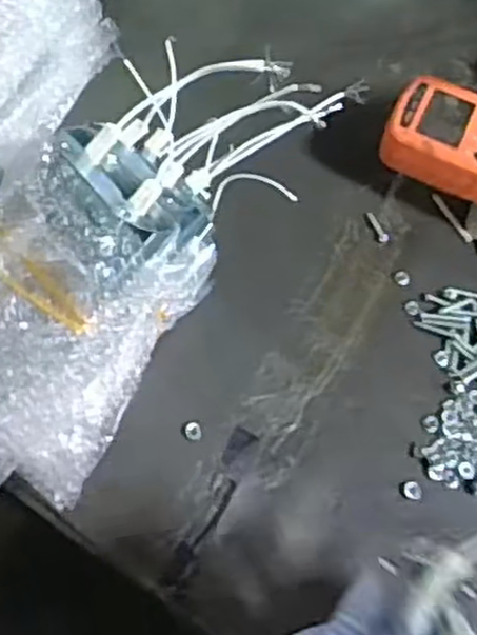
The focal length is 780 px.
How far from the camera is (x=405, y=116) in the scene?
51.2 centimetres

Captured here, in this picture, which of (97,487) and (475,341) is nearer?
(97,487)

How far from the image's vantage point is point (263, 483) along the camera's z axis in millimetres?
466

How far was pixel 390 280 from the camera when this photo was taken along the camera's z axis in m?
0.53

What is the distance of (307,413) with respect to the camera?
48.5cm

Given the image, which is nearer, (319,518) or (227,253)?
(319,518)

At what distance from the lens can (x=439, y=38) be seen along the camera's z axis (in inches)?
25.51

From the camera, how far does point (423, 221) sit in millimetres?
553

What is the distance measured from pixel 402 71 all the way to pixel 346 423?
29.2 centimetres

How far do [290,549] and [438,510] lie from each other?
8.5cm

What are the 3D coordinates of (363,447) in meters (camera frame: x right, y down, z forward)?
(0.069, 0.070, 0.481)

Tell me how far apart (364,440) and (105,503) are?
5.94 inches

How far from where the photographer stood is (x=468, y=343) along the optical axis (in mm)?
515

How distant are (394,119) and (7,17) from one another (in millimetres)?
257

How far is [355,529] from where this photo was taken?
46.5cm

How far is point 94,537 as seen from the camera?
1.455 feet

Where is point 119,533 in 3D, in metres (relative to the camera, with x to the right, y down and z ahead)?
(-0.065, 0.112, 0.446)

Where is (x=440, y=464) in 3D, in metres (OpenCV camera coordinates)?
(0.111, 0.078, 0.482)

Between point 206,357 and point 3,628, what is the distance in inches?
31.03

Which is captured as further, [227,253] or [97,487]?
[227,253]

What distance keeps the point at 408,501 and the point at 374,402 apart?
55mm
